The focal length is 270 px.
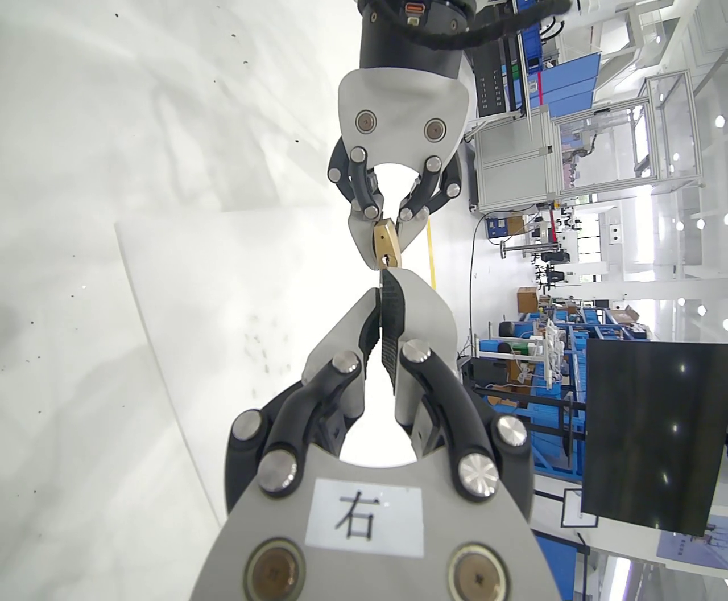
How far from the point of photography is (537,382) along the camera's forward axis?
262.7cm

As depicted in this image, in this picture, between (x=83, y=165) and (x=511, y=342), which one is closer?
(x=83, y=165)

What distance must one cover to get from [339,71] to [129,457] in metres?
0.450

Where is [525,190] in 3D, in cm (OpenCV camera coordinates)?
(168.7, -100.5, 282.9)

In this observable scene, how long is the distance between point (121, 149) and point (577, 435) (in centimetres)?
265.3

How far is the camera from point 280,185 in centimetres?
27.2

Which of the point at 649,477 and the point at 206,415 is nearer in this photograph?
the point at 206,415

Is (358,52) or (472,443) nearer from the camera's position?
(472,443)

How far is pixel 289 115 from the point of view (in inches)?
11.07

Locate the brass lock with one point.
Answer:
(387, 244)

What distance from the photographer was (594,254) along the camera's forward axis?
18.102ft

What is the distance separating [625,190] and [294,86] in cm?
330.8

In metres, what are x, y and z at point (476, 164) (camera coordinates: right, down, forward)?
(1.270, -1.382, 3.068)

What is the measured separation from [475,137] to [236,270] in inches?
138.68

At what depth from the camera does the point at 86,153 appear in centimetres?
15.8

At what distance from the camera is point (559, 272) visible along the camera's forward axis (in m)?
5.900

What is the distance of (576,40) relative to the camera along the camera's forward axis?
5265mm

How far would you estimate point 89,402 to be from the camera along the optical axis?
0.513 ft
